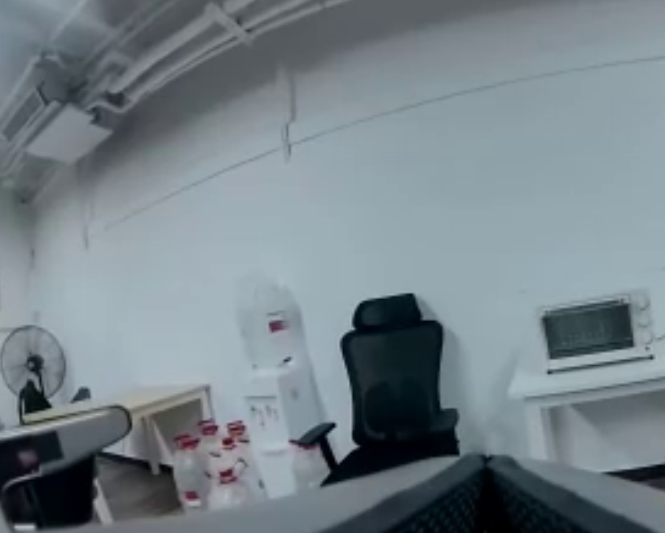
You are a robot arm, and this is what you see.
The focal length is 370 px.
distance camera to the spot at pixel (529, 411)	1.03m
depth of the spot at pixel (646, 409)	1.20m
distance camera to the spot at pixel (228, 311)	2.54m
